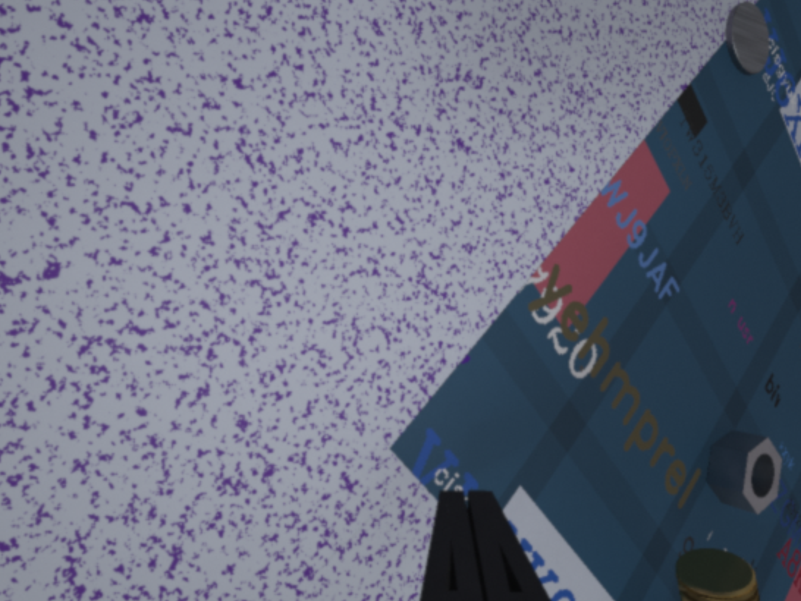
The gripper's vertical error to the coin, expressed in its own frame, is 8.7cm up.
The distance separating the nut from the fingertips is 10.2cm.
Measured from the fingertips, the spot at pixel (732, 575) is 7.6cm away.
